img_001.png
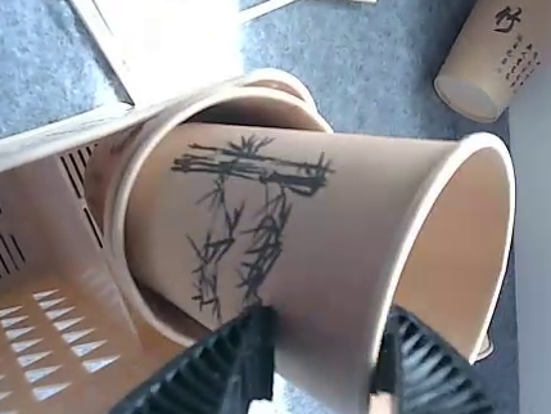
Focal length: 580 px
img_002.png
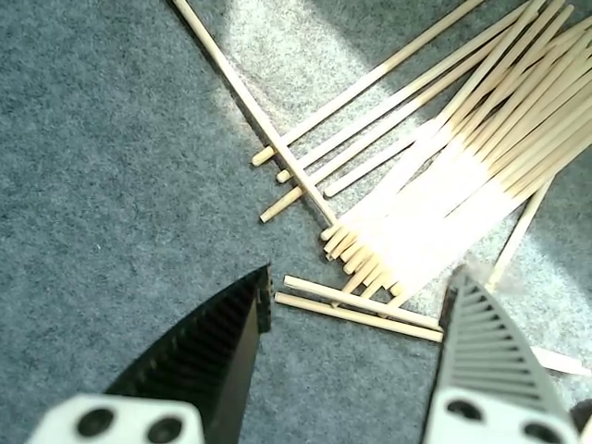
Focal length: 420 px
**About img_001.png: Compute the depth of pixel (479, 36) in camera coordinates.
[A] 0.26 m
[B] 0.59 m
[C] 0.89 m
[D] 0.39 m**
D

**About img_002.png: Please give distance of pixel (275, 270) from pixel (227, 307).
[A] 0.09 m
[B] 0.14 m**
B

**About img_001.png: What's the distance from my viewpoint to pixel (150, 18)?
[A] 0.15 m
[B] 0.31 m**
B

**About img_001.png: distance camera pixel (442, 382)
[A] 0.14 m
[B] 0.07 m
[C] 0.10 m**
C

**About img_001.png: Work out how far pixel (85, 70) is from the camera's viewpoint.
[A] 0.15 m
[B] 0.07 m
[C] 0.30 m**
C

